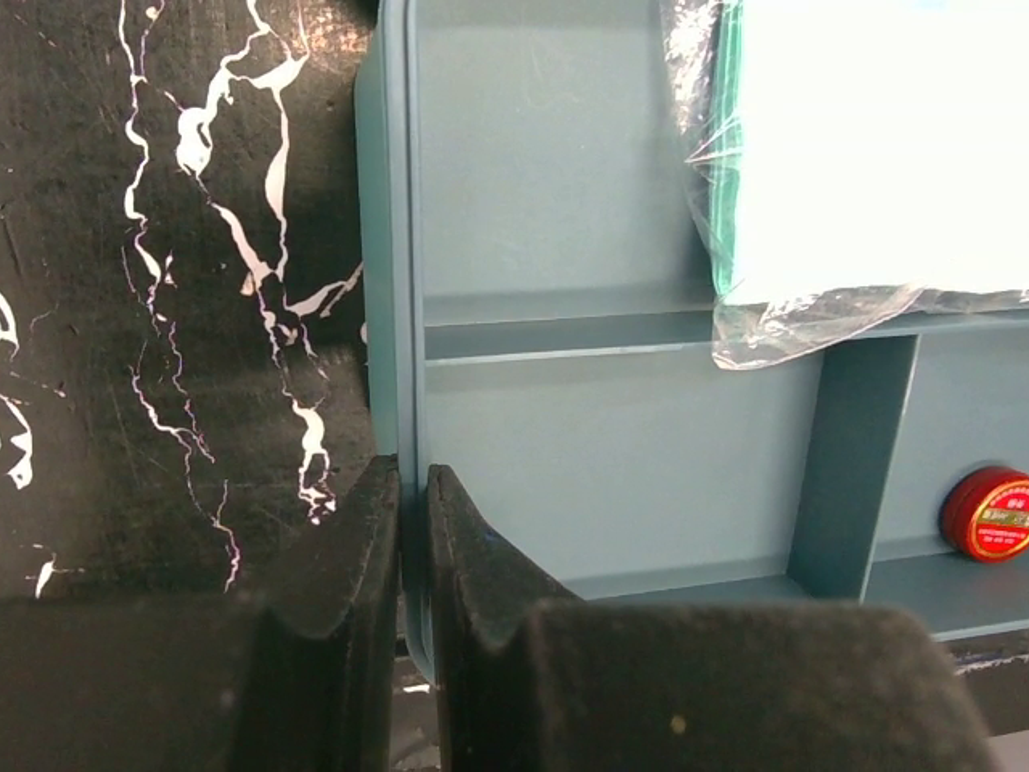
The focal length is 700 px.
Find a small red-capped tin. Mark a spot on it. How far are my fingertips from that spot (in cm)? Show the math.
Where the fingertips would meet: at (412, 475), depth ≈ 14.9 cm
Small red-capped tin: at (996, 510), depth ≈ 17.9 cm
Ahead = object depth - fingertip depth = 17.9 - 14.9 = 3.0 cm
Right of the fingertips ≈ 15.2 cm
Down from the fingertips ≈ 1.3 cm
Straight-line distance = √(ahead² + right² + down²) = √(3.0² + 15.2² + 1.3²) = 15.5 cm
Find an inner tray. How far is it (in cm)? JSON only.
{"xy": [684, 481], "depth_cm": 17.8}
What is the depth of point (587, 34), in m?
0.14
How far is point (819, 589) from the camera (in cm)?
18.7
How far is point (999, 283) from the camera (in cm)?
14.4
